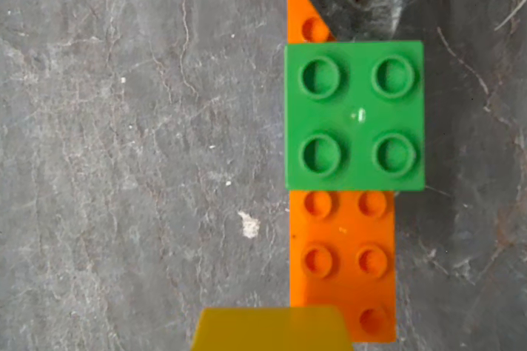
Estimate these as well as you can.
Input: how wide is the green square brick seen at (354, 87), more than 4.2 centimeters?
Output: No.
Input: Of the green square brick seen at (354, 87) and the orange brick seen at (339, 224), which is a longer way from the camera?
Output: The orange brick.
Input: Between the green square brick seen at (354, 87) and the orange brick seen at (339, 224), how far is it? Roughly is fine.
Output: Approx. 5 centimeters.
